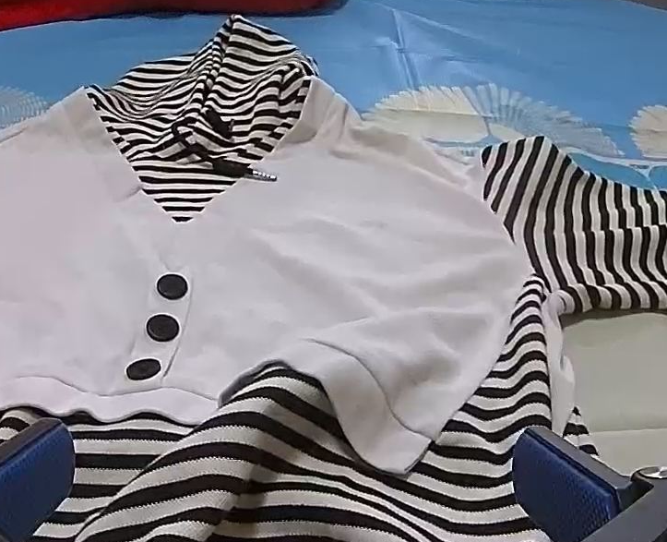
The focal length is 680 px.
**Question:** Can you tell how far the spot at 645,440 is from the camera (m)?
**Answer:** 0.353

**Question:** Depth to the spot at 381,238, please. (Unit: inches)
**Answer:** 19.7

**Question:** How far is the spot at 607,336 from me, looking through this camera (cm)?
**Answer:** 42.5

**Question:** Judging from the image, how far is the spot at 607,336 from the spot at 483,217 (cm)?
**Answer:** 14.1

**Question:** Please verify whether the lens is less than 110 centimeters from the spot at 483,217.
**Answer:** Yes.

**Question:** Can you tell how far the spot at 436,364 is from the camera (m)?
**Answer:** 0.384

